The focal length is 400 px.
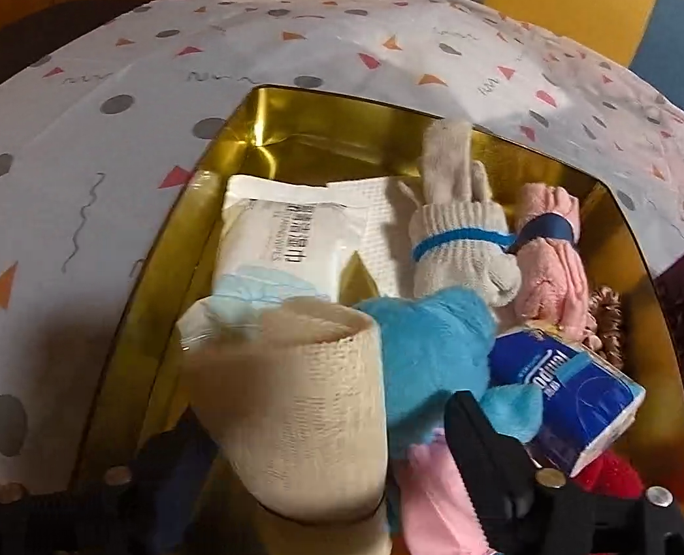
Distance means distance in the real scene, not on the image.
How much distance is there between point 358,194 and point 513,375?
142 millimetres

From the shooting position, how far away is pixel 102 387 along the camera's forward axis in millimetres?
109

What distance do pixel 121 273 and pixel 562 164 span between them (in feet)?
0.995

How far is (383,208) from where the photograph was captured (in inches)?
9.53

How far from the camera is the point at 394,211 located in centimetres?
24.2

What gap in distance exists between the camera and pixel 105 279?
7.51 inches

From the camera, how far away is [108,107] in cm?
28.4

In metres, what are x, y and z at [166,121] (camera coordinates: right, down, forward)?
(-0.138, -0.125, 0.281)

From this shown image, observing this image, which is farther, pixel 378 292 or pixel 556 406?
pixel 378 292

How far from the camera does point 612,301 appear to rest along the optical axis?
221 millimetres

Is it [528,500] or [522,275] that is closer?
[528,500]

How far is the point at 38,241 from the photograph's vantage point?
19.4 cm

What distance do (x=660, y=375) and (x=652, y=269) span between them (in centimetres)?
19.0

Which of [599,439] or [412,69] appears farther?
[412,69]

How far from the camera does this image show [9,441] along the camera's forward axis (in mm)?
127

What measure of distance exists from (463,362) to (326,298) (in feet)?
0.213

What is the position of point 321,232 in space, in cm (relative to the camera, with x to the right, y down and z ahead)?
(-1.0, -2.2, 19.0)

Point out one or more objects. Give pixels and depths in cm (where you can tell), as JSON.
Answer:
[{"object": "white wipes pack", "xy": [284, 237], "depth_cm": 18.5}, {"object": "blue plush toy", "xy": [434, 348], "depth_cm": 12.3}, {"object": "rolled pink cloth", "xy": [552, 251], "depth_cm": 20.0}, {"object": "pale patterned cloth", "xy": [75, 172], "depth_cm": 23.2}, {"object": "beige burlap roll", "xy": [300, 407]}, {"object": "gold tray", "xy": [271, 120], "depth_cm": 26.3}]
